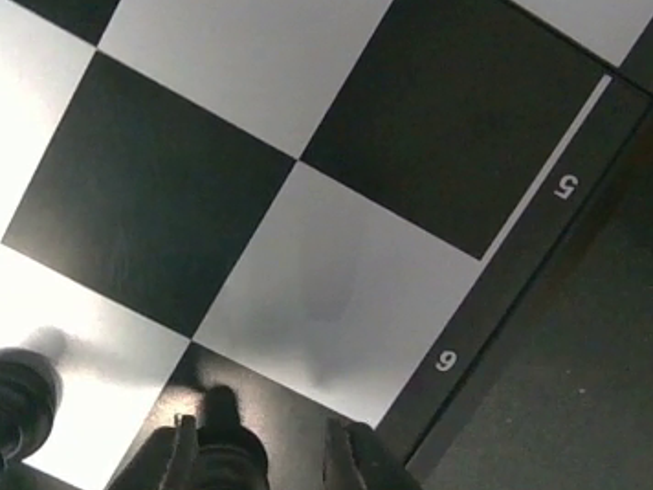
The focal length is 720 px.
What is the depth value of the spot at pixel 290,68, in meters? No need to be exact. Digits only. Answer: 0.10
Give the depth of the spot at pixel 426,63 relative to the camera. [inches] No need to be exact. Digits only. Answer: 4
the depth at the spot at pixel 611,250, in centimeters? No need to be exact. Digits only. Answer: 13
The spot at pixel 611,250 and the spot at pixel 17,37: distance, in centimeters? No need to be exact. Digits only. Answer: 10
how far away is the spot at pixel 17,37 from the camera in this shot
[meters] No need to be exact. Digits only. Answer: 0.09
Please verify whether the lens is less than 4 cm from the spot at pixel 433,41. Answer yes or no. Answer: no
